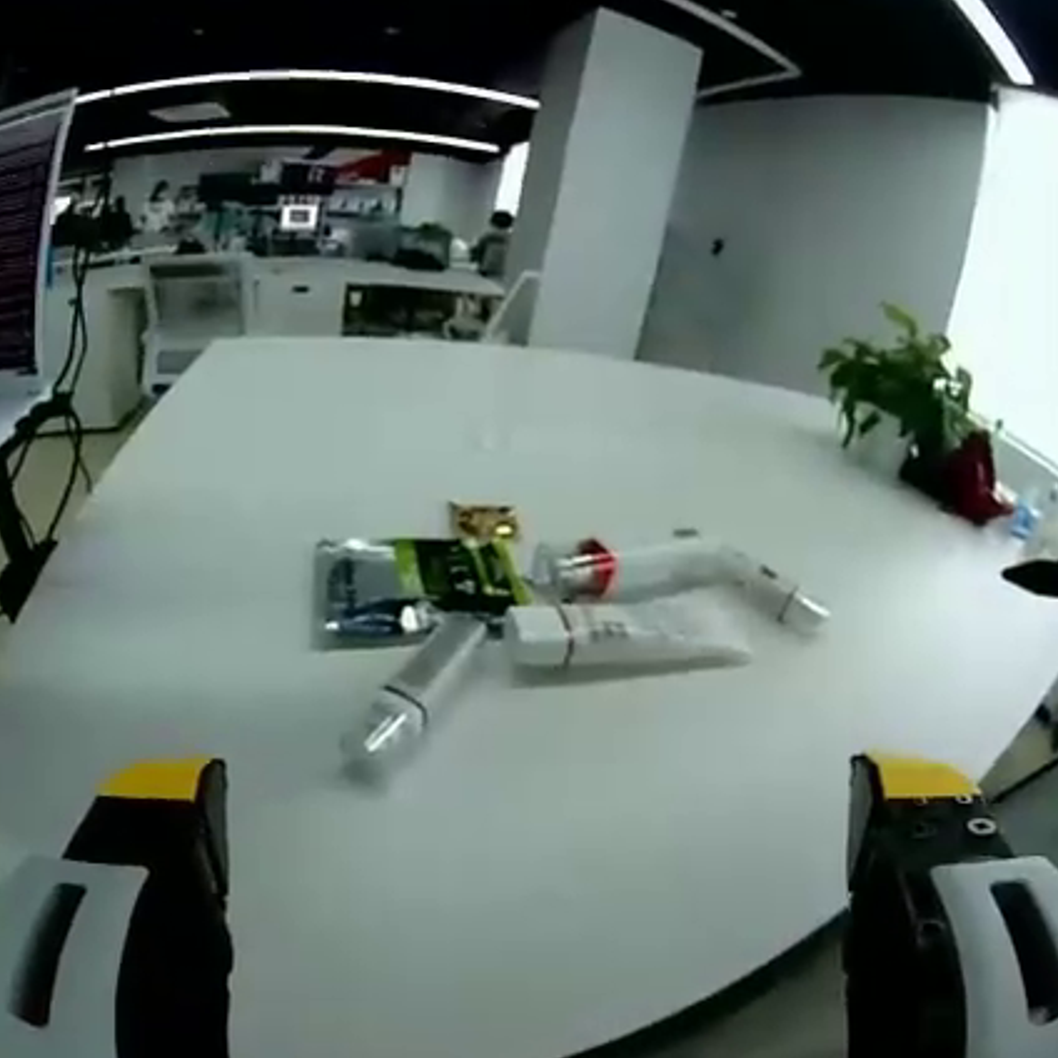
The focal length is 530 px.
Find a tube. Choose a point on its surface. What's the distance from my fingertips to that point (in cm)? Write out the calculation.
Where the fingertips would meet: pixel (529, 727), depth ≈ 12.4 cm
Tube: pixel (682, 630), depth ≈ 38.9 cm
Forward = object depth − fingertip depth = 38.9 − 12.4 = 26.5 cm
Right of the fingertips ≈ 11.2 cm
Down from the fingertips ≈ 3.1 cm
Distance = √(forward² + right² + down²) = √(26.5² + 11.2² + 3.1²) = 28.9 cm
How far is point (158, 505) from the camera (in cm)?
40.9
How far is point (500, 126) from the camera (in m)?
4.696
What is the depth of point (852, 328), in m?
2.367
